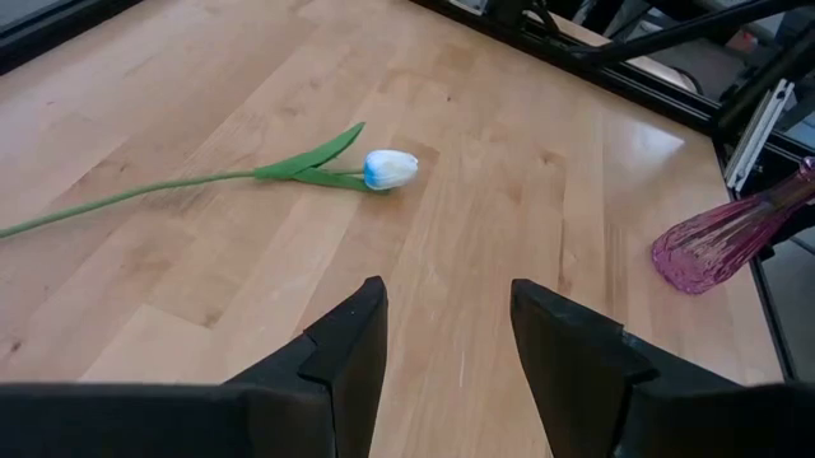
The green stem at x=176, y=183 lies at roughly thirty-one centimetres from the camera.
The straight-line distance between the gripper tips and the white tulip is twenty-five centimetres.
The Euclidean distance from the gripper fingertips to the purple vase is thirty-eight centimetres.
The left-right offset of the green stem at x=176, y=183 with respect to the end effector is nineteen centimetres to the left.
